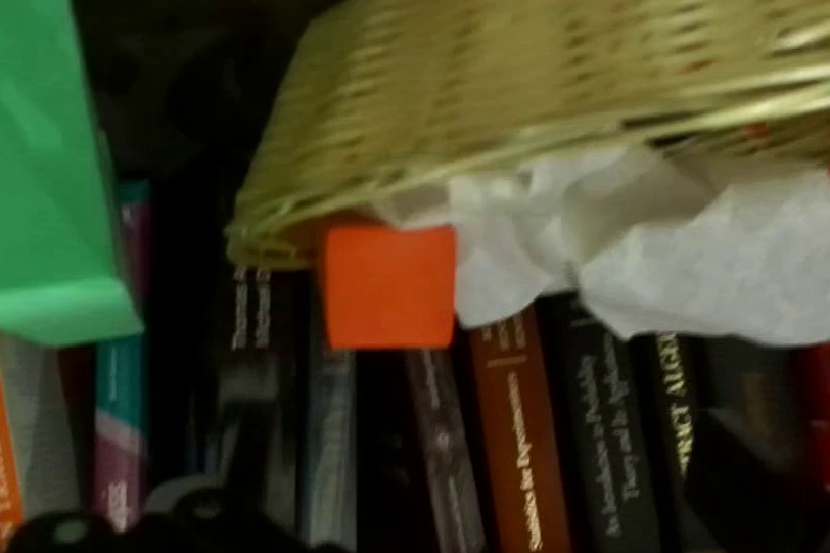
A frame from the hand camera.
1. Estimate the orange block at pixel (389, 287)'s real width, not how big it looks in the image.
3.7 cm
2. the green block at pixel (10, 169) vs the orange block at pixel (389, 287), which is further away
the orange block
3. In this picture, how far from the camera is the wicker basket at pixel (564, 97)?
14.7 cm
